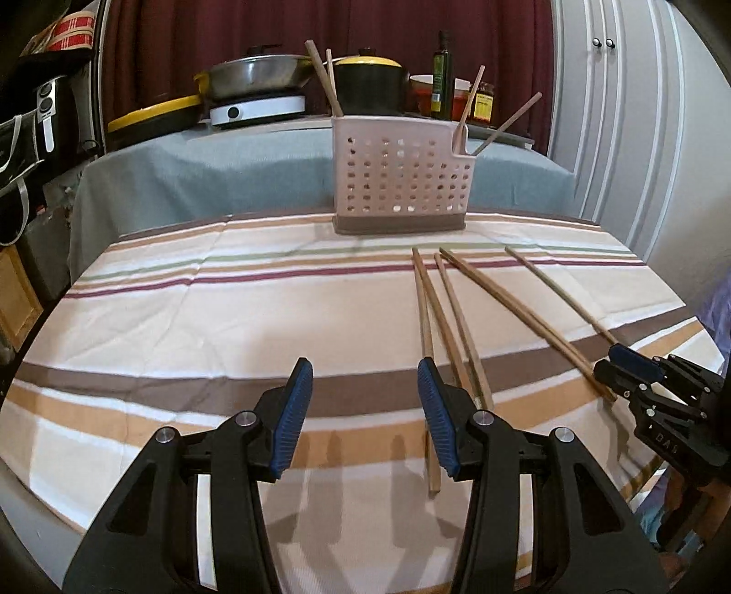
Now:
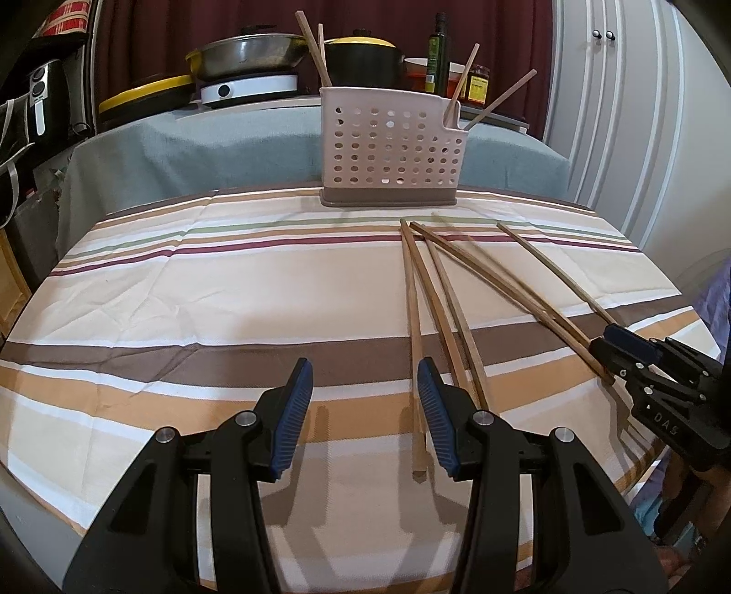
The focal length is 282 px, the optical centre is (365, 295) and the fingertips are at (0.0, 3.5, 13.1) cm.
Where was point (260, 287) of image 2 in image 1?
[280, 318]
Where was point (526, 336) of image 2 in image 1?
[533, 362]
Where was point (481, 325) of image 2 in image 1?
[491, 354]
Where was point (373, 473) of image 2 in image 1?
[385, 496]
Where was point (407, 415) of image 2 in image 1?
[420, 441]
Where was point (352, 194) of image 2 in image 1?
[365, 222]
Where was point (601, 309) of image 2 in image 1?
[605, 330]
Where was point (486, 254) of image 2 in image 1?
[495, 281]
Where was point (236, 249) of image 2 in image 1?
[255, 280]
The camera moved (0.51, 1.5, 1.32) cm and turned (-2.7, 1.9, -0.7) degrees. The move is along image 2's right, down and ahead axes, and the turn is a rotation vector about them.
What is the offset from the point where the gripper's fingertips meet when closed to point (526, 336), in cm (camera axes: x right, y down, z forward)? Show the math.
Match in image 1: (533, 362)
Lens distortion: too large to triangulate
Estimated depth: about 18.4 cm
Right of the camera: about 12.0 cm
Down from the camera: about 3.1 cm
From the fingertips = (right, down, depth) - fingertips = (12.0, 3.1, 18.4) - (0.0, 3.5, 13.1) = (12.0, -0.4, 5.3) cm
Between the fingers? no
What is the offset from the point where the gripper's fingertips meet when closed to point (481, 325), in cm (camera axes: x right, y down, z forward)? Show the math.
Match in image 1: (491, 354)
Lens distortion: too large to triangulate
Estimated depth: about 19.2 cm
Right of the camera: about 8.4 cm
Down from the camera: about 2.2 cm
From the fingertips = (right, down, depth) - fingertips = (8.4, 2.2, 19.2) - (0.0, 3.5, 13.1) = (8.4, -1.3, 6.1) cm
Between the fingers? no
